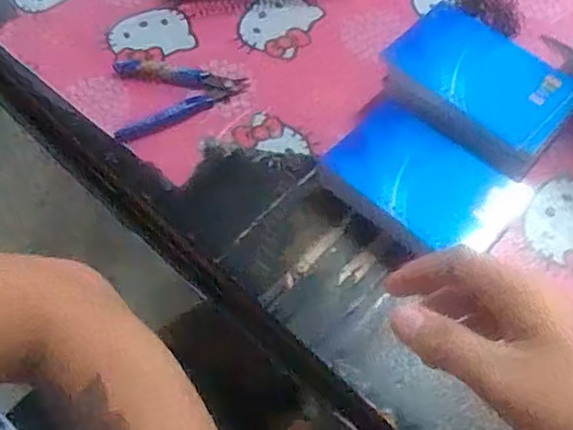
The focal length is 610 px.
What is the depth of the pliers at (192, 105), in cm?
54.9
